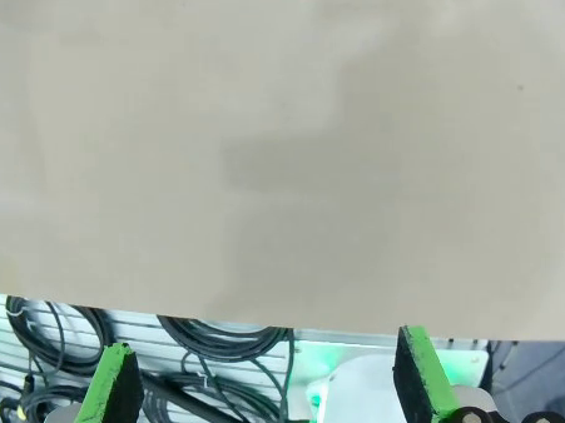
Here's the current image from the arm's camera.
Operator: Is the separation between the point at [228, 336] and the camera under 1000 millimeters? (Y/N)
Robot: Y
Operator: Quick one: depth of the point at [40, 68]?
Robot: I'd estimate 266 millimeters.
Operator: depth from camera for the point at [1, 208]
Robot: About 329 millimeters.
Operator: Say the depth of the point at [246, 358].
Robot: Around 539 millimeters.
Operator: Farther one, the point at [134, 35] or the point at [167, 369]?
Robot: That would be the point at [167, 369].
Operator: Give the 3D distance separating the point at [40, 68] and the point at [228, 336].
Robot: The distance is about 381 millimeters.
Operator: What depth would a depth sensor at the camera report for the point at [296, 117]?
Robot: 256 millimeters.
